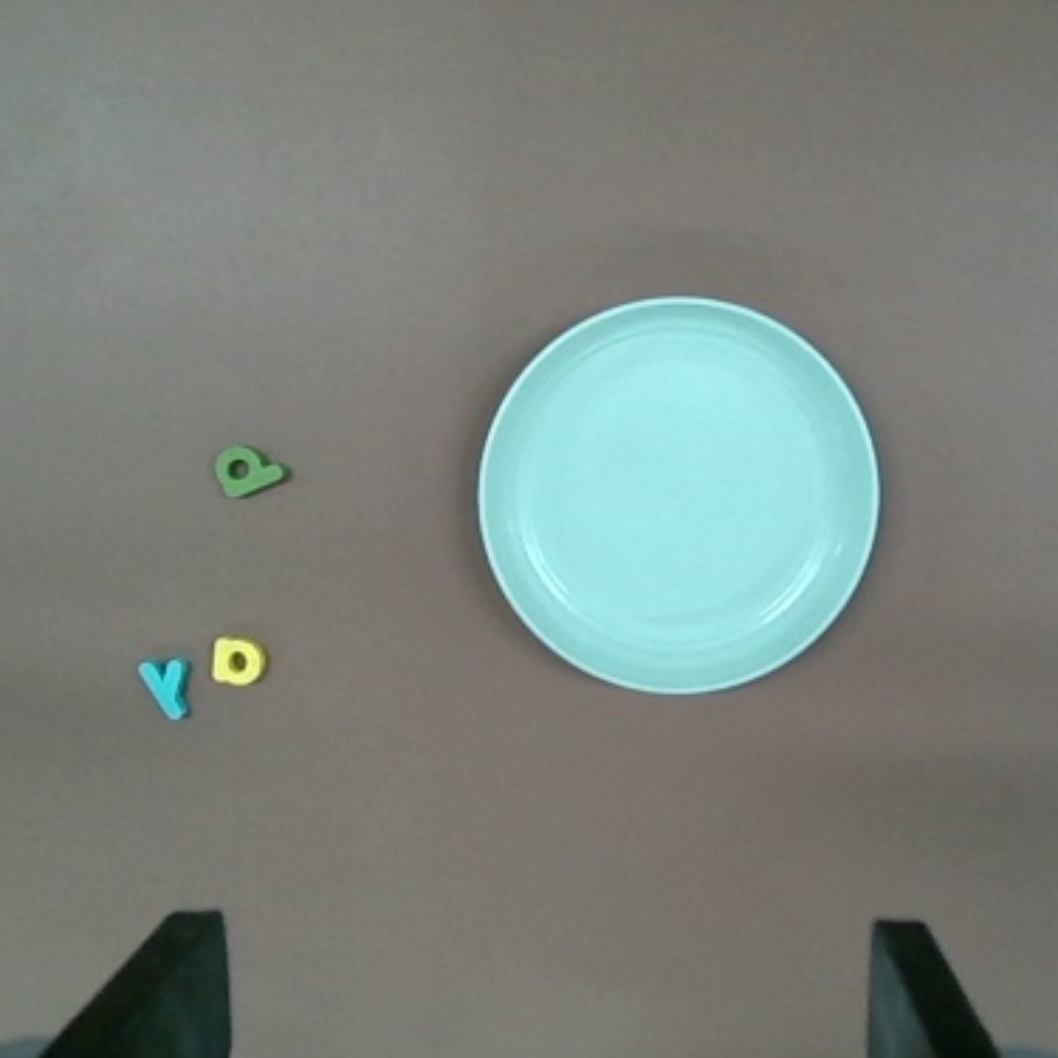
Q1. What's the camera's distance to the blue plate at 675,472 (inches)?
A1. 21.9 in.

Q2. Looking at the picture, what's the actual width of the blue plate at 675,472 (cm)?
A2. roughly 19.6 cm

